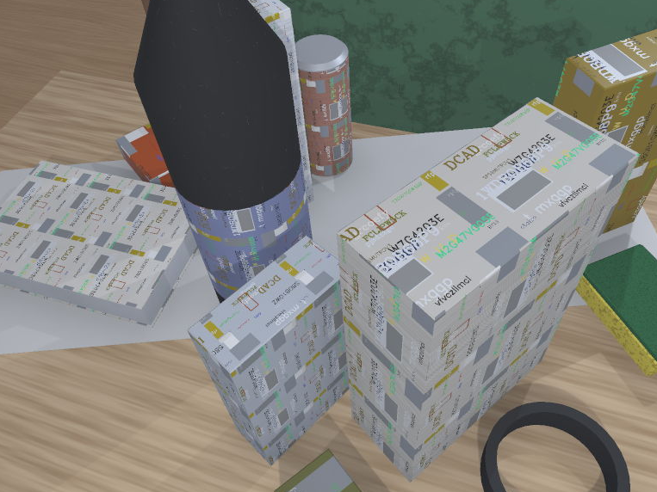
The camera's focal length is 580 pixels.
I need the actual distance from the sponge located at (x=634, y=304) to the point at (x=374, y=353), not the on-screen one. Roughly is fine. Don't use digits. -> Ten inches.
I need the actual distance from the point at (x=425, y=482) to the box located at (x=471, y=276), not the on-screen one. Roughly is fine. Don't use digits. -> Nine inches.
I need the actual distance from the point at (x=343, y=151) to the book located at (x=90, y=242), not the on-screen one. Roughly is fine. Don't use digits. -> Ten inches.
I need the actual distance from the point at (x=381, y=417) to the point at (x=391, y=338), not the on-screen one. Roughly is fine. Don't use digits. -> Four inches.
I need the actual distance from the point at (x=485, y=453) to the point at (x=133, y=366), not the on-screen one. Roughly is fine. Don't use digits. -> Eleven inches.
From the camera's point of view, is the sponge located at (x=634, y=304) or the box located at (x=471, y=276) farther away? -> The sponge.
